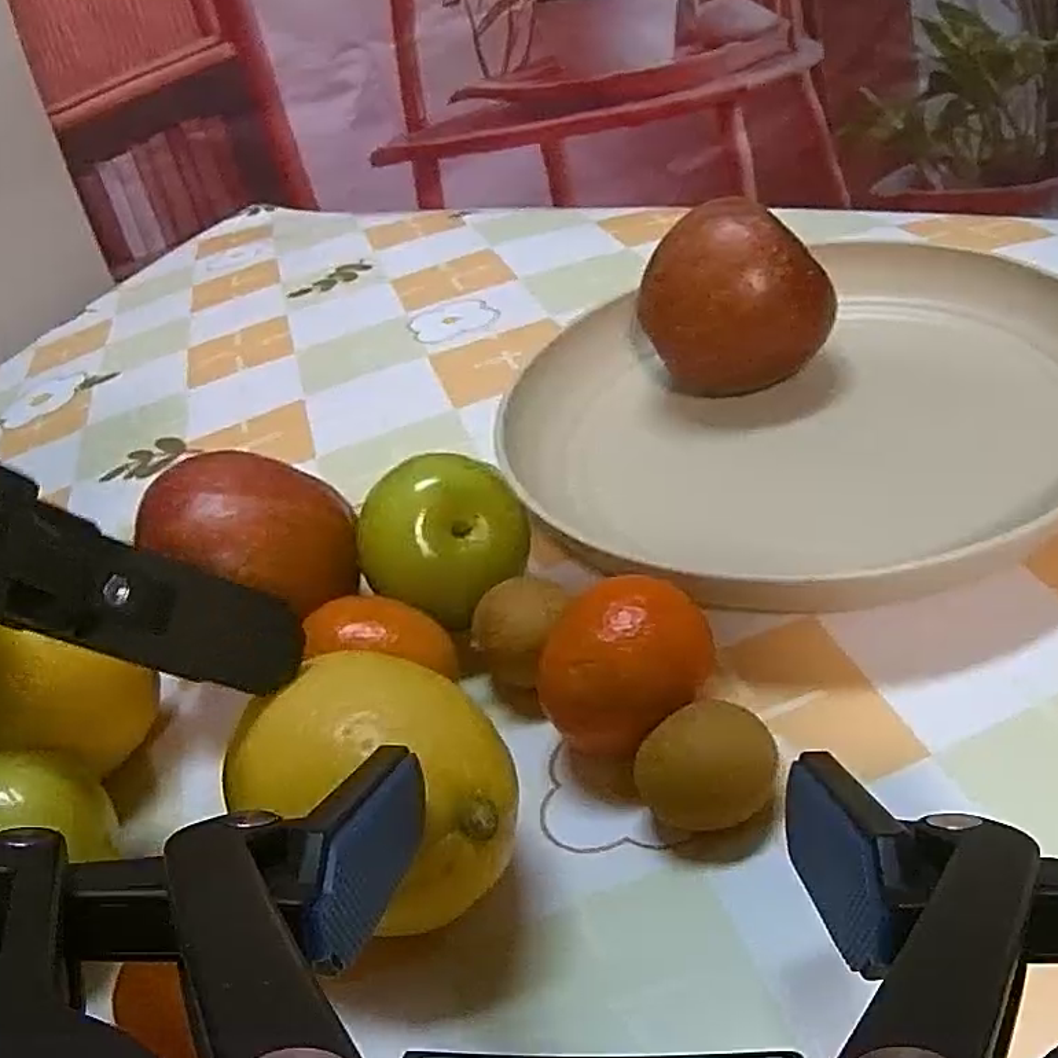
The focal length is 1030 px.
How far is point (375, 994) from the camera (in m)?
0.189
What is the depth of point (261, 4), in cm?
78.6
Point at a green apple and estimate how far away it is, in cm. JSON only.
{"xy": [440, 518], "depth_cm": 25.3}
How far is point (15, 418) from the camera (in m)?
0.480
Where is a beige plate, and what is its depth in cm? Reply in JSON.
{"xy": [974, 400], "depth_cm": 30.6}
